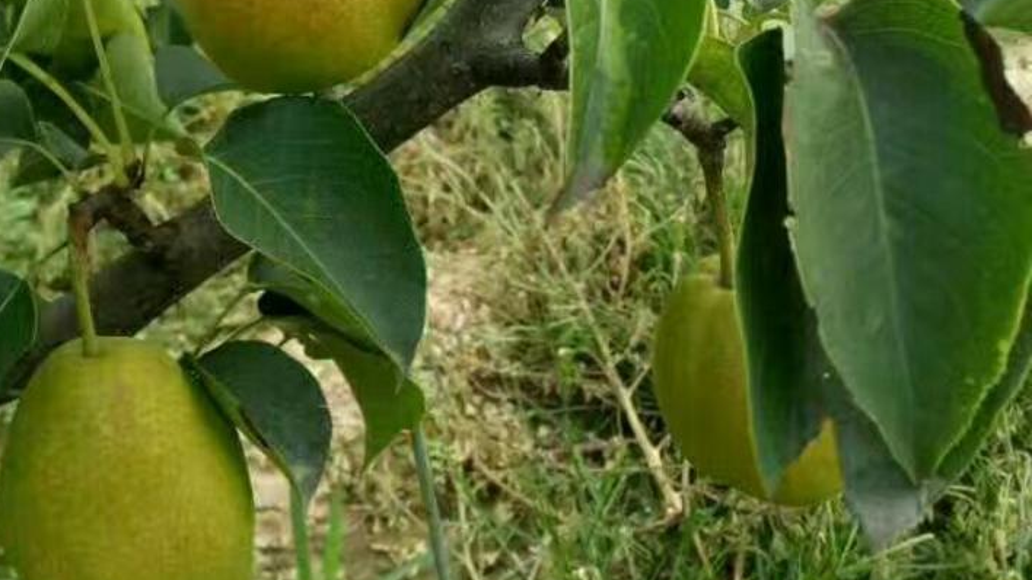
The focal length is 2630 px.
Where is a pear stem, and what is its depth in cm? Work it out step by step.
Position in the image: (82, 276)
Edges: (76, 206), (89, 356)
Size in pixels = √((89 − 76)² + (356 − 206)²) = 151 px
Physical size ≈ 4.3 cm
Distance from the camera = focal length × physical size ÷ size in pixels = 2630 × 4.3 ÷ 151 = 74.9 cm
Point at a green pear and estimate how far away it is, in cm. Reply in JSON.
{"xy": [126, 500], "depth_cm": 74.4}
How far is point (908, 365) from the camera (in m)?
0.576
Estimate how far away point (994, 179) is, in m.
0.590
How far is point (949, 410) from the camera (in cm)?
57.2
